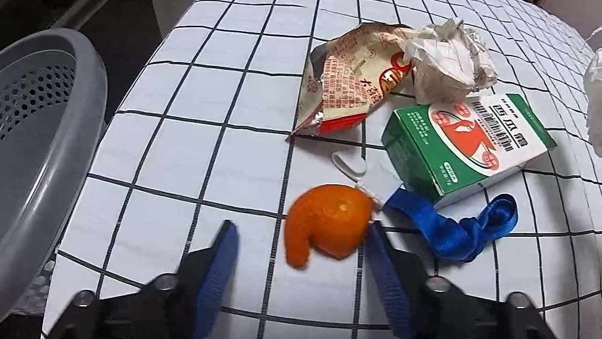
- gripper aperture needed for the orange peel? Measure in inches.
- 1.5 in.
- Looking at this photo, what's the depth of the orange peel? Measure in inches.
- 4.4 in.
